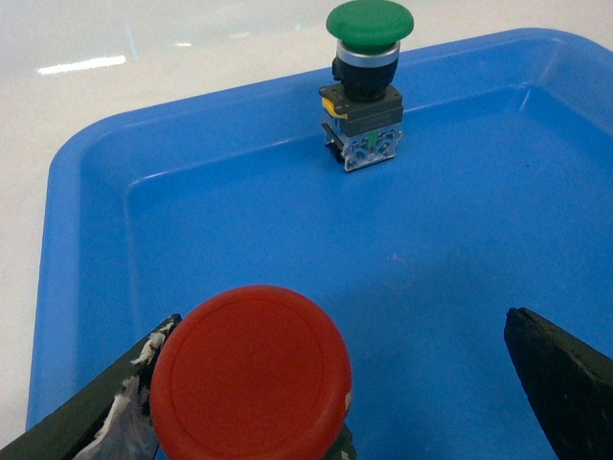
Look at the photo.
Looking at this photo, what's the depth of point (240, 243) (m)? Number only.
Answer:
0.184
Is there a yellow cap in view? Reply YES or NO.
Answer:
NO
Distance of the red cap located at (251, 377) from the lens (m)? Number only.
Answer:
0.069
